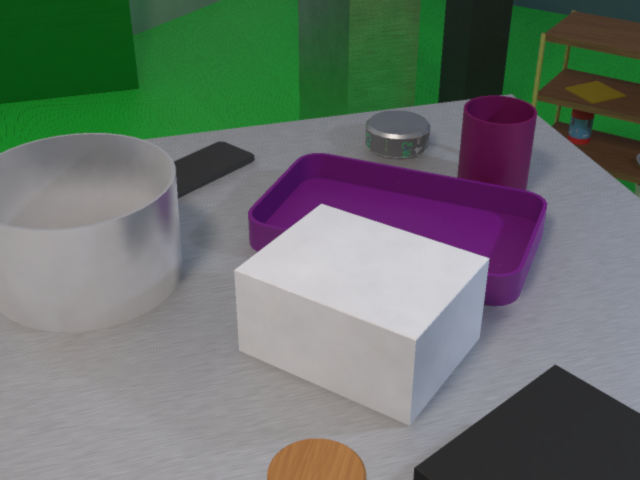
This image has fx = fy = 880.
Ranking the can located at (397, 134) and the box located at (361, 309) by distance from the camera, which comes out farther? The can.
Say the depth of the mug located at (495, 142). 100.1 cm.
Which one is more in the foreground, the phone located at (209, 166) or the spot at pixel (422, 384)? The spot at pixel (422, 384).
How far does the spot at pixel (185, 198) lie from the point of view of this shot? 105.5 cm.
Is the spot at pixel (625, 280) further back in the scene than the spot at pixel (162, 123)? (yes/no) No.
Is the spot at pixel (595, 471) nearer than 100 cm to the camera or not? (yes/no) Yes.
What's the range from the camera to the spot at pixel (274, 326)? 76.9 cm.
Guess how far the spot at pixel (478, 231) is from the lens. 98.6 cm.
